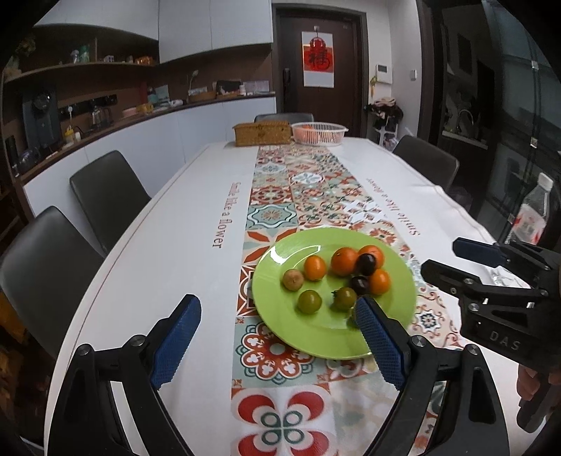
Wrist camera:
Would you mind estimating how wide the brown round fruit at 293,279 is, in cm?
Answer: 2.6 centimetres
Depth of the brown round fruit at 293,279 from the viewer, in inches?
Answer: 10.2 inches
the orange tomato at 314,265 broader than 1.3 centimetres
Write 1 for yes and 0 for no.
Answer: 1
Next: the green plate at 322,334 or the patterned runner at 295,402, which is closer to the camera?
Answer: the patterned runner
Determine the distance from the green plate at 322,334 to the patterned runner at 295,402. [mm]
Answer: 80 millimetres
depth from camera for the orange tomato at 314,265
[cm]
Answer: 27.5 centimetres
